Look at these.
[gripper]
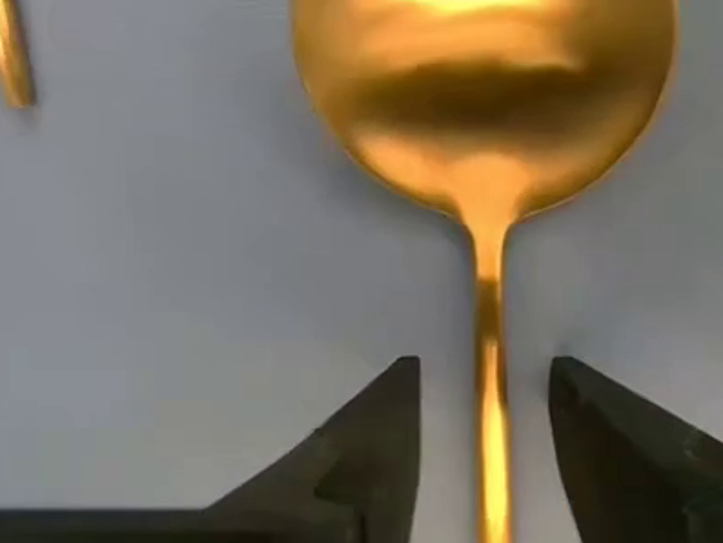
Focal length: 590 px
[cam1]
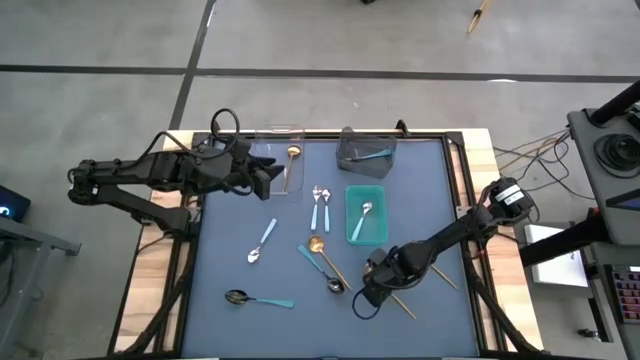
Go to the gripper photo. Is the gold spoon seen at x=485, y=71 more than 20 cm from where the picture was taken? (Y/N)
N.
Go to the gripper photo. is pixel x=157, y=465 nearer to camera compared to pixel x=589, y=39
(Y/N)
N.
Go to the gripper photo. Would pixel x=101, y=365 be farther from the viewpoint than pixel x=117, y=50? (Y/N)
Y.
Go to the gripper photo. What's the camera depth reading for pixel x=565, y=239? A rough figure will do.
Somewhere near 9 cm.
